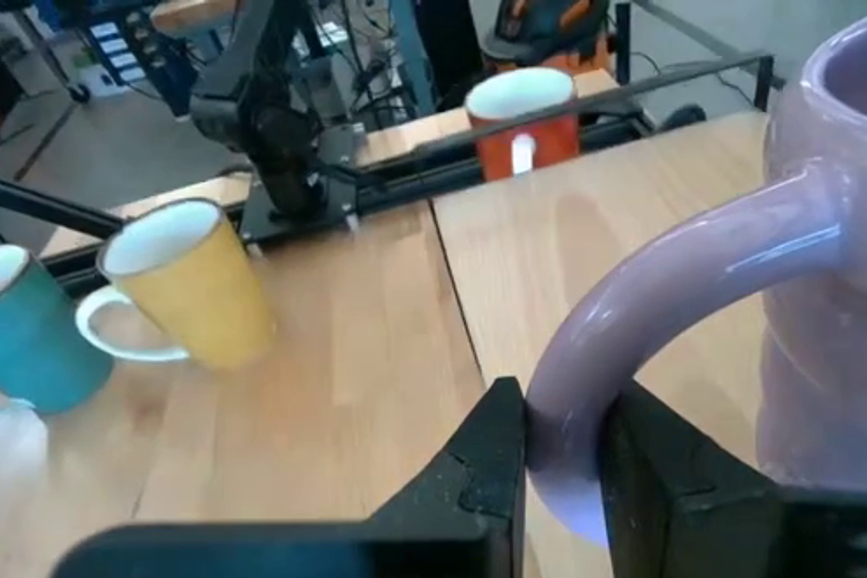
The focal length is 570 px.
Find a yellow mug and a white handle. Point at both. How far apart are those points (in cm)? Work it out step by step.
Yellow mug: pixel (174, 263), depth ≈ 39.4 cm
White handle: pixel (107, 296), depth ≈ 40.6 cm
Gap in the image plane ≈ 6.0 cm
Depth gap = 40.6 - 39.4 = 1.2 cm
Distance = √(gap in the image plane² + depth gap²) = √(6.0² + 1.2²) = 6.1 cm
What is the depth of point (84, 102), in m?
3.658
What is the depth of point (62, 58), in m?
3.626
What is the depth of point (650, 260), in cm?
8.1
